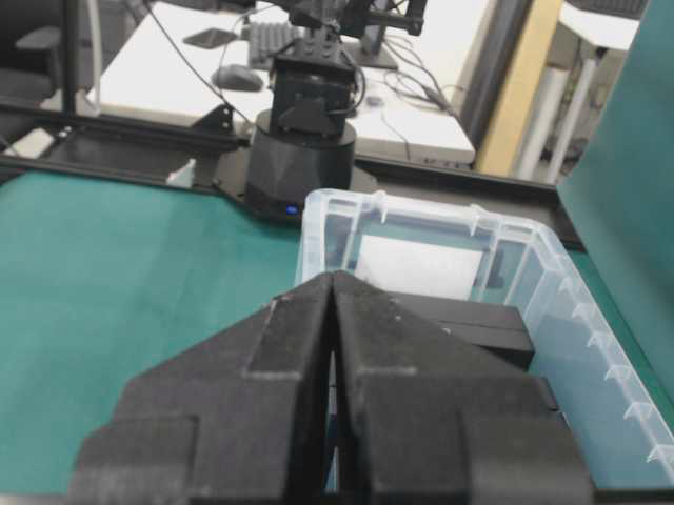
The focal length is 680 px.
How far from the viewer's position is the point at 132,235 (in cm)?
52.3

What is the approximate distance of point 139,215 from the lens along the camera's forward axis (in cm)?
55.0

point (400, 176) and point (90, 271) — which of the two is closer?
point (90, 271)

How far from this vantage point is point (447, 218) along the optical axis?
0.40 m

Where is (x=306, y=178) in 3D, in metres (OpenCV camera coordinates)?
(-0.021, -0.067, 0.548)

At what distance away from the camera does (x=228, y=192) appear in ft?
1.91

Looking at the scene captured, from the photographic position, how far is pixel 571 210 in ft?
2.18

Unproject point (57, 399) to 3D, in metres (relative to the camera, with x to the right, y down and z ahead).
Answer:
(-0.148, 0.074, 0.368)

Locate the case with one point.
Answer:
(489,328)

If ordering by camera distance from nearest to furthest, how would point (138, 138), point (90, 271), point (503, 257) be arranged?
1. point (503, 257)
2. point (90, 271)
3. point (138, 138)

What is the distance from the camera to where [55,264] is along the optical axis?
0.48m

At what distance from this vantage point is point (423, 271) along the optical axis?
419 mm

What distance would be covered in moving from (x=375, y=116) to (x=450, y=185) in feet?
0.95

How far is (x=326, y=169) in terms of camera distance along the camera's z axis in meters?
0.55

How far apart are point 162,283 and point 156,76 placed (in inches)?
21.35

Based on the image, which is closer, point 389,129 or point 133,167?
point 133,167

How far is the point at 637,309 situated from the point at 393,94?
62.1cm

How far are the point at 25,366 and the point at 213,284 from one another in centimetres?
13.8
